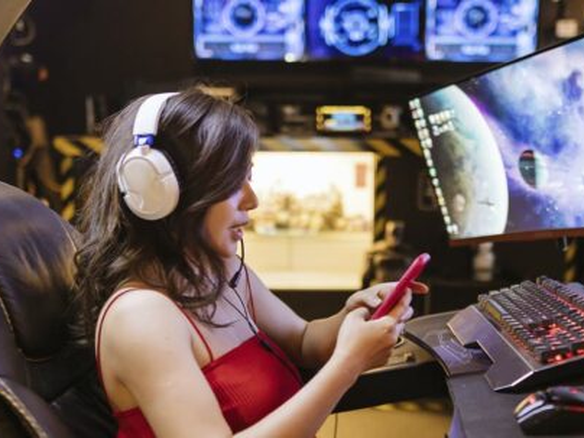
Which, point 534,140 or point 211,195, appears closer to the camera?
point 211,195

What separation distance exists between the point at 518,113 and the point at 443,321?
1.79 ft

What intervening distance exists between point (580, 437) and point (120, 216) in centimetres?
78

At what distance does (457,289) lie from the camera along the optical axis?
11.4 ft

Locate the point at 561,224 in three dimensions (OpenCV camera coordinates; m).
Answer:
(0.64, 0.01, 1.72)

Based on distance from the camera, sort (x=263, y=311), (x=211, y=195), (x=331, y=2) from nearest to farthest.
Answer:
1. (x=211, y=195)
2. (x=263, y=311)
3. (x=331, y=2)

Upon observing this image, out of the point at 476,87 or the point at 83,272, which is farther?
the point at 476,87

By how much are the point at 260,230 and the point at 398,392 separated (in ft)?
8.13

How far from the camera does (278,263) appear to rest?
13.0ft

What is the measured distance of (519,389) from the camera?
44.4 inches

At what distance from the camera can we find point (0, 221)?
3.83 feet

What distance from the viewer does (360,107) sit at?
11.9ft

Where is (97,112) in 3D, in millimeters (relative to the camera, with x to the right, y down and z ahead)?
(-1008, -554, 3711)

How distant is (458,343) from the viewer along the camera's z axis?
1.40 meters

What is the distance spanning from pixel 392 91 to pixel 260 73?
2.27 feet

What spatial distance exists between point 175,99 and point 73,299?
39cm

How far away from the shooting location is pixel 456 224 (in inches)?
77.8

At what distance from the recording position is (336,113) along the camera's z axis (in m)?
3.62

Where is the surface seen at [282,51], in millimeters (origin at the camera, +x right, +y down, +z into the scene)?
(-49, -858, 3677)

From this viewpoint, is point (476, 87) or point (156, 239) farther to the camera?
point (476, 87)

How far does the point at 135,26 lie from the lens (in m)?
3.77

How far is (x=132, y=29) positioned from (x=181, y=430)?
3115mm

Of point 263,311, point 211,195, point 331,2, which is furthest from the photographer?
point 331,2
